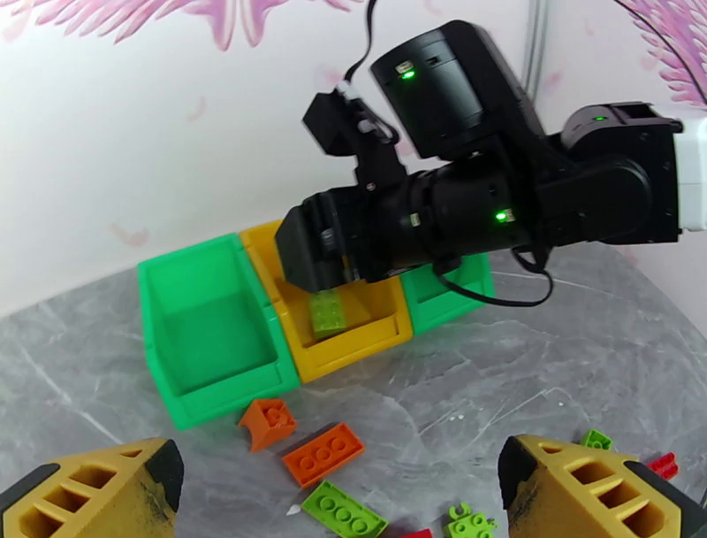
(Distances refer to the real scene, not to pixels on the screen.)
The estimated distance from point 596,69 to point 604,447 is 66 cm.
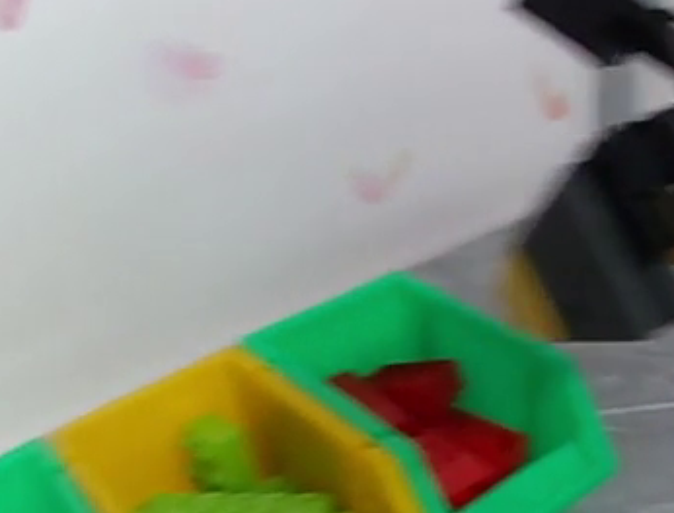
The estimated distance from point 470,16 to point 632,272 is 50 cm.
